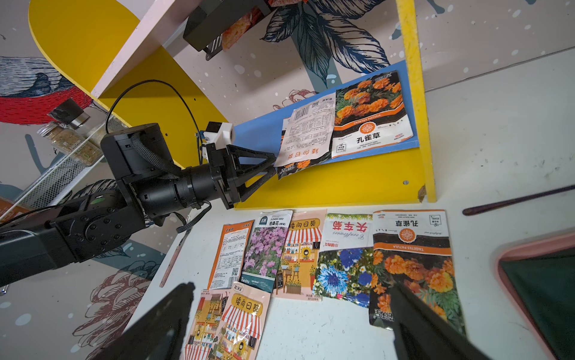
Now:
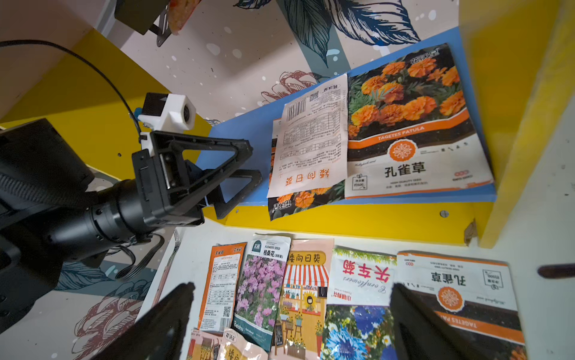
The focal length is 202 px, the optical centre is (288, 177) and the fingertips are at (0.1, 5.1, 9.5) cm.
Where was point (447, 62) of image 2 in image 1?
[395, 80]
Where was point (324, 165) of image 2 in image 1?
[315, 146]
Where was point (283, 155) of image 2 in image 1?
[288, 141]
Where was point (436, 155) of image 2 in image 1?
[386, 128]
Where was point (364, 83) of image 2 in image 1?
[345, 93]
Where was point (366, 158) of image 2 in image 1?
[345, 135]
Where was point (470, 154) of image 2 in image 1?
[403, 125]
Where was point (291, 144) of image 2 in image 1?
[295, 134]
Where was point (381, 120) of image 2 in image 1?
[356, 113]
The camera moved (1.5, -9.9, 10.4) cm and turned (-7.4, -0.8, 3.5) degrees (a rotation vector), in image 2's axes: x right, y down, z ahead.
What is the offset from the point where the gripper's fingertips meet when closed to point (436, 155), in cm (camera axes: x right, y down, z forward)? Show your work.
In image 1: (386, 128)
Lens distortion: small
With the camera's turn undone = (386, 128) rotated by (7.4, 0.8, -3.5) degrees = (390, 92)
Shift in y = 92 - 155 = -63 px
Pixels from centre = 92 - 177 = -85 px
Depth = (focal length * move down - pixels from centre * move ahead) / shift = (202 * (-9.9) - (-85) * 10.4) / (-63) = (-1999.8 - (-884)) / (-63) = -1115.8 / (-63) = 17.7 cm
Right of the camera = (x - centre x) * depth / focal length = (436 - 288) * 17.7 / 202 = 13.0 cm
Down from the camera = (y - centre y) * depth / focal length = (155 - 177) * 17.7 / 202 = -1.9 cm
Offset = (right, down, depth) - fingertips = (13.0, -1.9, 17.7) - (0.1, 5.1, 9.5) = (12.9, -7.0, 8.2) cm
Between the fingers? no
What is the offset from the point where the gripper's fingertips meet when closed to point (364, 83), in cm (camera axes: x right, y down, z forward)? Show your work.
In image 1: (345, 93)
Lens distortion: small
With the camera's turn undone = (345, 93) rotated by (7.4, 0.8, -3.5) degrees = (346, 56)
Shift in y = 56 - 83 = -27 px
Pixels from centre = 56 - 177 = -121 px
Depth = (focal length * move down - pixels from centre * move ahead) / shift = (202 * (-9.9) - (-121) * 10.4) / (-27) = (-1999.8 - (-1258.4)) / (-27) = -741.4 / (-27) = 27.5 cm
Right of the camera: about 10.3 cm
Down from the camera: about -11.9 cm
Offset = (right, down, depth) - fingertips = (10.3, -11.9, 27.5) - (0.1, 5.1, 9.5) = (10.2, -17.0, 18.0) cm
Between the fingers? no
